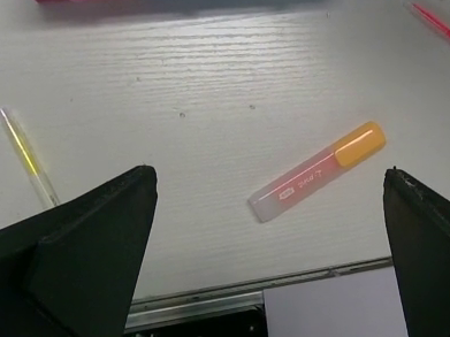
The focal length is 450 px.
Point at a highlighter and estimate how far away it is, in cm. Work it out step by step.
Location: (344, 154)
Edge pixels: (254, 212), (382, 130)
Span in the image = sqrt((382 - 254)^2 + (212 - 130)^2) = 152 px
Physical span ≈ 12.0 cm
Distance from the camera = focal length * physical span / span in the image = 450 * 12.0 / 152 = 35.5 cm
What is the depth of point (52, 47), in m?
0.333
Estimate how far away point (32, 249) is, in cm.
8.1
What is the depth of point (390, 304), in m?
0.362
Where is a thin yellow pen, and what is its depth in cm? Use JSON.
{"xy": [24, 152], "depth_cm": 32.2}
